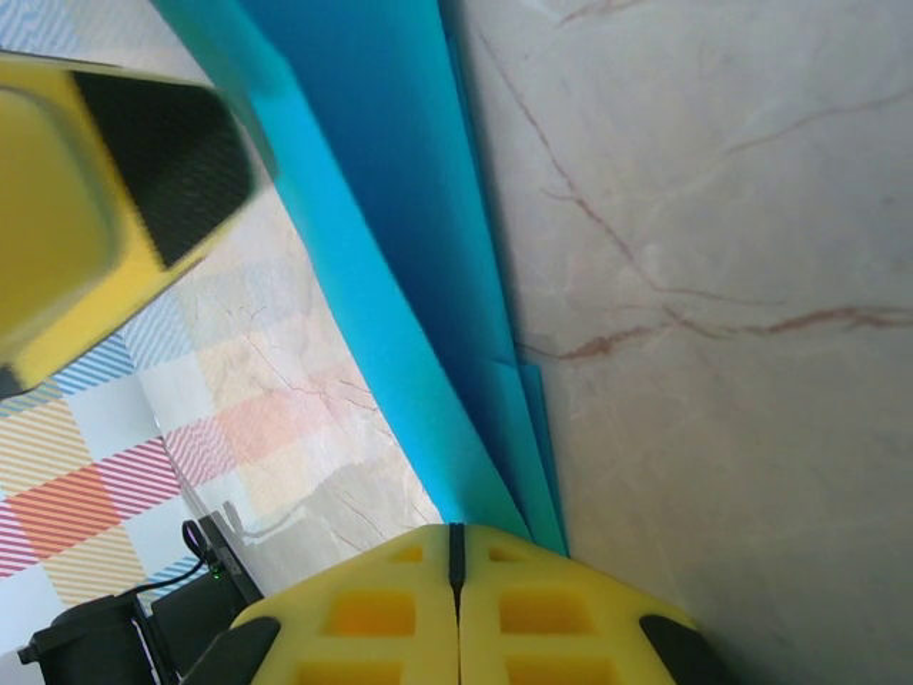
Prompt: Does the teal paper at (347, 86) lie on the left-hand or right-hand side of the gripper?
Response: Left.

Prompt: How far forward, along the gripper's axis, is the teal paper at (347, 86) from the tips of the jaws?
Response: 0.9 cm.

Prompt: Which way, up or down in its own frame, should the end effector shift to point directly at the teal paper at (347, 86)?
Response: Up.

